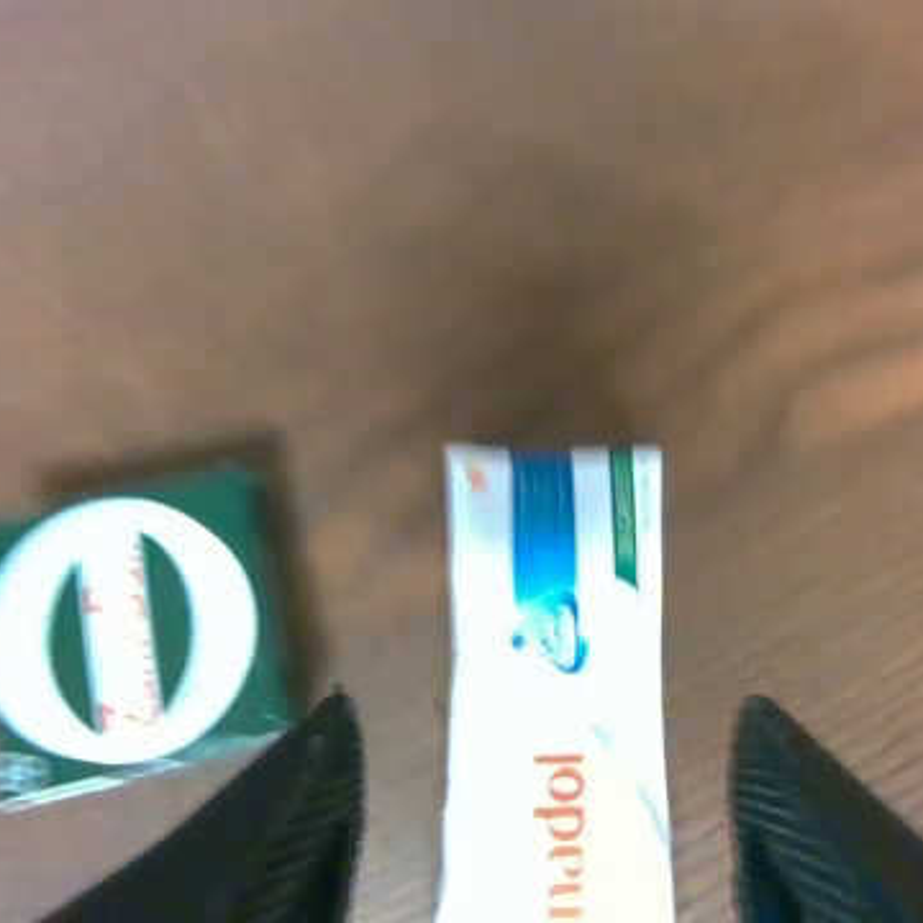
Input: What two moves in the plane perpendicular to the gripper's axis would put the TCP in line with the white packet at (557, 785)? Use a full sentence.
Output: Move the gripper 0.2 cm to the right and 6.3 cm down.
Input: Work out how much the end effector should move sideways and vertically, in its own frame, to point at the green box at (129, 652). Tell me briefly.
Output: Shift 9.2 cm to the left and 4.3 cm down.
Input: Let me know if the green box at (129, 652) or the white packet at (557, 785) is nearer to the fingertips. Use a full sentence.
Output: Between the green box and the white packet, the end effector is closest to the white packet.
